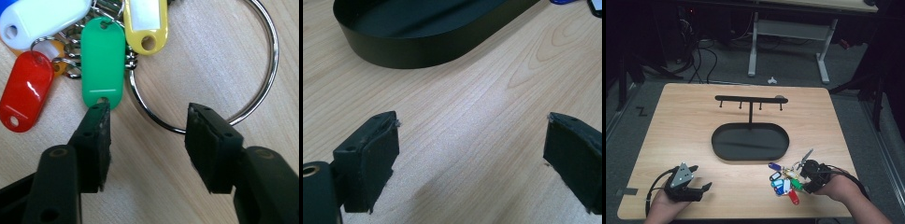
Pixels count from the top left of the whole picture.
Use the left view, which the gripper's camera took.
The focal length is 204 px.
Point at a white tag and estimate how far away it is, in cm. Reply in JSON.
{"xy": [44, 19], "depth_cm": 9.4}
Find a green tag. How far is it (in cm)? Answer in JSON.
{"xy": [104, 63], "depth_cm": 10.2}
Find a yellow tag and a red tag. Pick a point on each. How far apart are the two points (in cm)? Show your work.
Yellow tag: pixel (147, 22), depth ≈ 9.9 cm
Red tag: pixel (24, 91), depth ≈ 10.5 cm
Gap across the image ≈ 7.1 cm
Depth gap = 10.5 - 9.9 = 0.6 cm
Distance = sqrt(gap across the image^2 + depth gap^2) = sqrt(7.1^2 + 0.6^2) = 7.1 cm
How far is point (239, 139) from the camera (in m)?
0.070
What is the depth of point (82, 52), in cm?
9.8
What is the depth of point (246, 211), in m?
0.062
